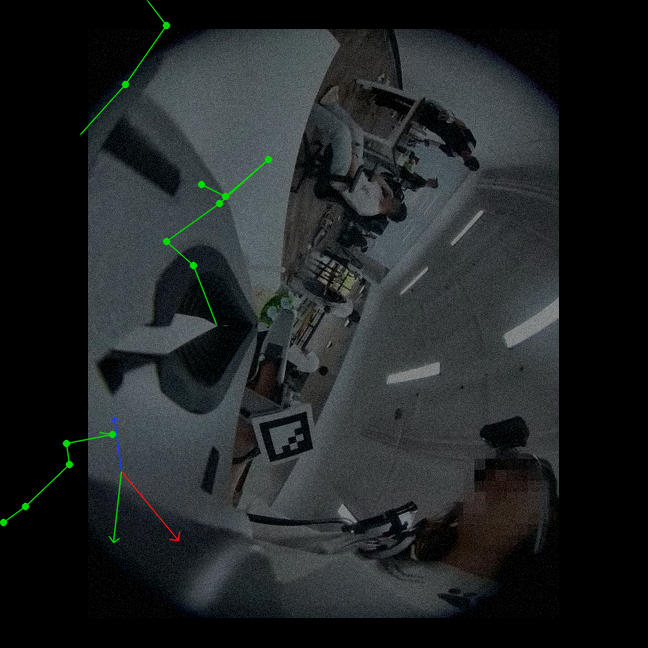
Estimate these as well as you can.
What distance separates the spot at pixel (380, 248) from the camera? 4.38 m.
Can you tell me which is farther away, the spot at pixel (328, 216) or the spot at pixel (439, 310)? The spot at pixel (439, 310).
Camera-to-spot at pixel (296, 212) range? 1.53 m.
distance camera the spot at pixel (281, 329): 0.18 m.
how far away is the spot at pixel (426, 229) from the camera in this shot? 3.20 m.
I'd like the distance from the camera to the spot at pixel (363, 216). 1.11 m.
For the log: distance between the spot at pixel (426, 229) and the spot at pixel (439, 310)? 2.53 m.
